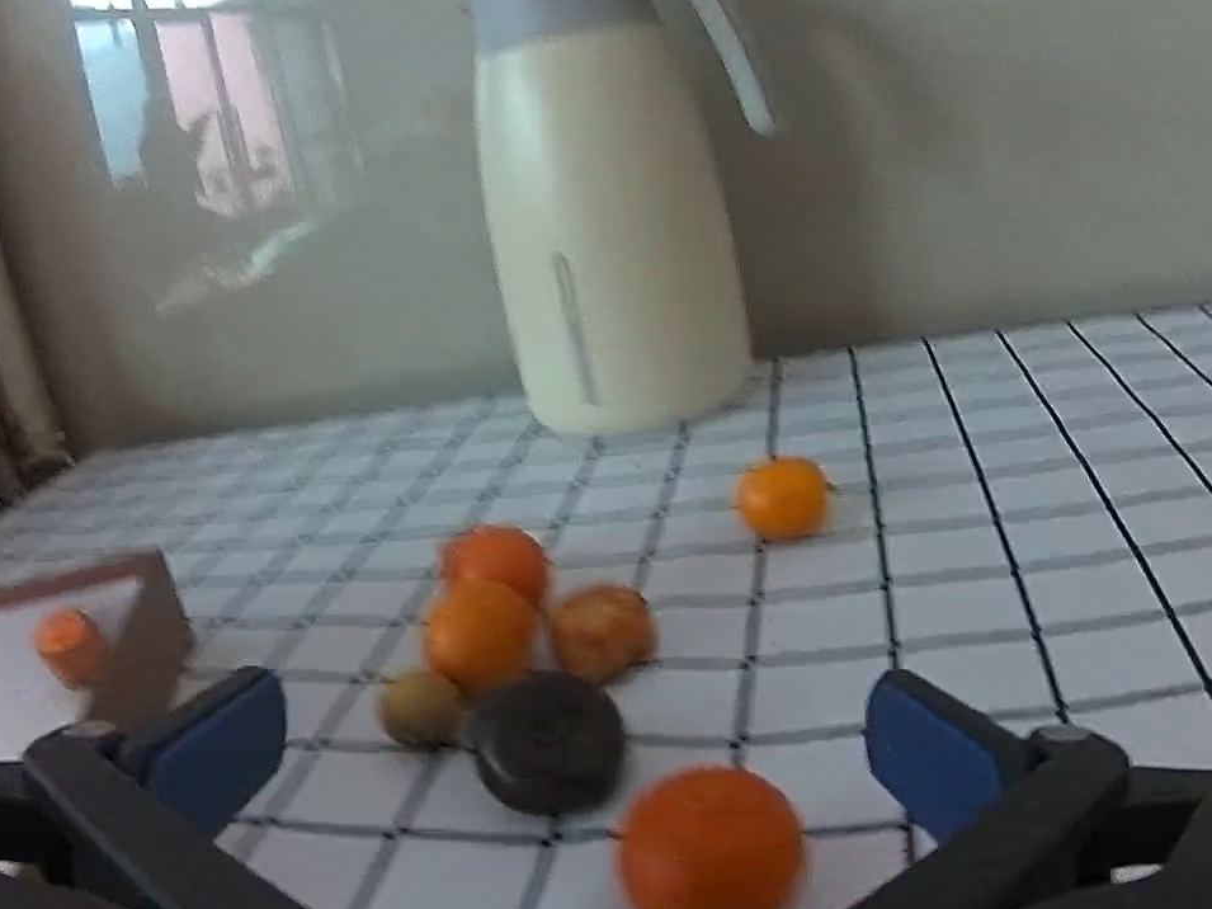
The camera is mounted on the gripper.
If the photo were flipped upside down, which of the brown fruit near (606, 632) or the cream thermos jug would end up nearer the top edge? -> the brown fruit
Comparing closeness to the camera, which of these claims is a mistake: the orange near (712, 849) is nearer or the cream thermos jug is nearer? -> the cream thermos jug is nearer
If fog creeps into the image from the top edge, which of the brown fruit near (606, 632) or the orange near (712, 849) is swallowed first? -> the brown fruit
